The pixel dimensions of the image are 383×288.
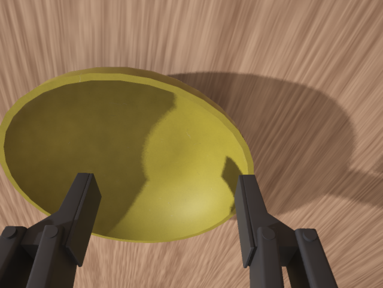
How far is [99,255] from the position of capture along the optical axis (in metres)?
0.290

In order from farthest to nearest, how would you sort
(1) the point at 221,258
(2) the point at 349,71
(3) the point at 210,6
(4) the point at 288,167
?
1. (1) the point at 221,258
2. (4) the point at 288,167
3. (2) the point at 349,71
4. (3) the point at 210,6

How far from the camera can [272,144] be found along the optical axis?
0.179 m

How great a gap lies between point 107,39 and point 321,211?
0.678 ft

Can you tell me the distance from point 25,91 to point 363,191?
24.0 centimetres

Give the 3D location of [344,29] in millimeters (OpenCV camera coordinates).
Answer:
(71, -53, 129)

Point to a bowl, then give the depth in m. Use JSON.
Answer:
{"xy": [128, 151], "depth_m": 0.179}

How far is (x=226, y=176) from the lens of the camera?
0.564 ft

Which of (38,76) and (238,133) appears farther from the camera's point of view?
(38,76)

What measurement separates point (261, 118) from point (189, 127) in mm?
43

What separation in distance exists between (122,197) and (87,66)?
0.097m

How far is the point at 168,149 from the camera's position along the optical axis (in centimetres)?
17.8

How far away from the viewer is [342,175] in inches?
7.82

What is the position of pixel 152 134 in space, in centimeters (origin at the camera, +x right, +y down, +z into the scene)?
(-2.4, -0.6, 16.9)

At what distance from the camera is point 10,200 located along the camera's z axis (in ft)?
0.740

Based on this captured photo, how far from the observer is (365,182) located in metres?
0.204

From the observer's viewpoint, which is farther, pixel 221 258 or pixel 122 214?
pixel 221 258

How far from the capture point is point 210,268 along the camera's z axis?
30.8cm
